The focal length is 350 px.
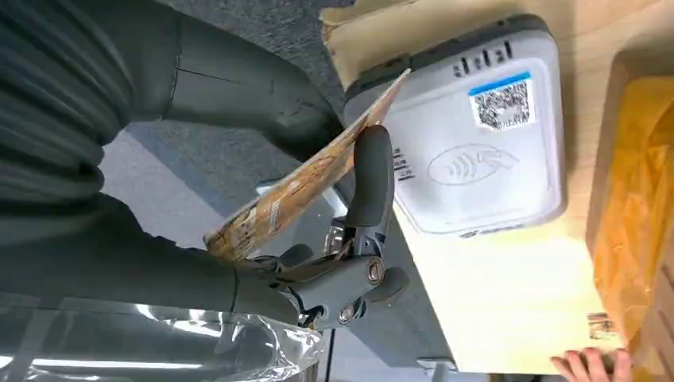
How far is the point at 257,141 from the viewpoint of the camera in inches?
49.46

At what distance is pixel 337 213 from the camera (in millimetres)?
1503

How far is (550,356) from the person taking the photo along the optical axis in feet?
1.551

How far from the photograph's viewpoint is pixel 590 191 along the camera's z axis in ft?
0.724

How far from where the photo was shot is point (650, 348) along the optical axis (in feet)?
0.547

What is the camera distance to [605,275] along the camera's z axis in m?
0.202

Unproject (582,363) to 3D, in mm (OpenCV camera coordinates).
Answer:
(317, 221, 441)

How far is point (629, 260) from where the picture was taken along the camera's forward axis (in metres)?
0.167

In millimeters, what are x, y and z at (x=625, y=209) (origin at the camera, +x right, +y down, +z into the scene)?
(135, 8, 160)

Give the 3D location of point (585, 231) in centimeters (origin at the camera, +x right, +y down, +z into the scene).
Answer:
(17.9, 2.7, 24.6)

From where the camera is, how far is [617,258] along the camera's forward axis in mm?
179

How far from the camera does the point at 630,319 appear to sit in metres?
0.181
